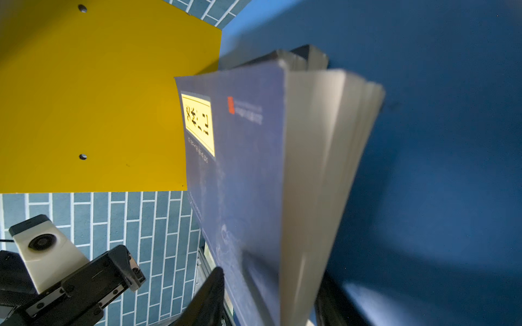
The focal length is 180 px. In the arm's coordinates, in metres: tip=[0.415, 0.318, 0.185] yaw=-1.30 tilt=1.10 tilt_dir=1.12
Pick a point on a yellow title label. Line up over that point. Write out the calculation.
Yellow title label: at (196, 106)
Going straight down, the gripper lands at: (263, 275)
Offset right in the image ~ -0.079 m
Offset up in the image ~ 0.115 m
Image right, in the arm's axes = (cos(yaw), sin(yaw)) = (cos(-1.30), sin(-1.30)) = (0.267, -0.964)
Image up, in the arm's axes = (-sin(yaw), cos(yaw)) = (0.964, 0.267)
Move = offset right * image right + offset up * image up = -0.079 * (0.267, -0.964) + 0.115 * (0.964, 0.267) = (0.090, 0.107) m
Target = tip + move = (0.415, 0.318) + (0.090, 0.107) = (0.505, 0.425) m
Length of the move = sqrt(0.090**2 + 0.107**2) = 0.140 m
Lined up before moving (within 0.02 m)? 0.140 >= 0.02, so no
